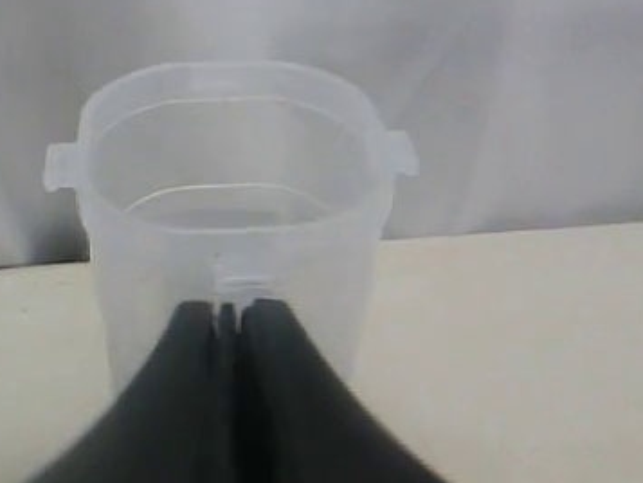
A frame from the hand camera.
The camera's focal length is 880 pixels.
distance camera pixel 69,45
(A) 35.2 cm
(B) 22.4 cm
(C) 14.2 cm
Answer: A
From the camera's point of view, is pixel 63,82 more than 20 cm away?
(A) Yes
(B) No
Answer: A
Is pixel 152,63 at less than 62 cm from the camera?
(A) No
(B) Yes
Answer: B
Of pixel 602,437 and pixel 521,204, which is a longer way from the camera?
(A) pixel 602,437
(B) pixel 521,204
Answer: B
